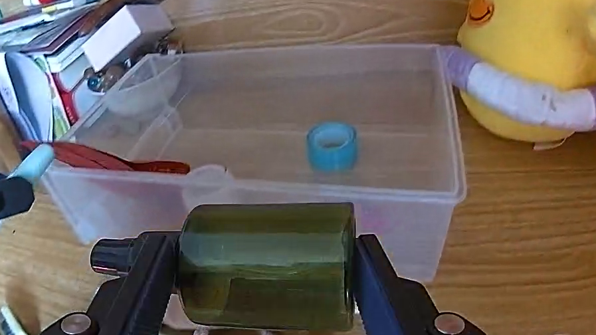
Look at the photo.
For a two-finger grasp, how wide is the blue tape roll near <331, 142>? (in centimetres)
roughly 3.7 cm

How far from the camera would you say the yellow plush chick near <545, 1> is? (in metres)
roughly 0.196 m

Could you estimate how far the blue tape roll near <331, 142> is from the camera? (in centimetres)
roughly 30.9 cm

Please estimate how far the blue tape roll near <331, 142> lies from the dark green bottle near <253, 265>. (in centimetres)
roughly 21.4 cm

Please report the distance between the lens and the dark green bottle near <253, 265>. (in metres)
roughly 0.105 m

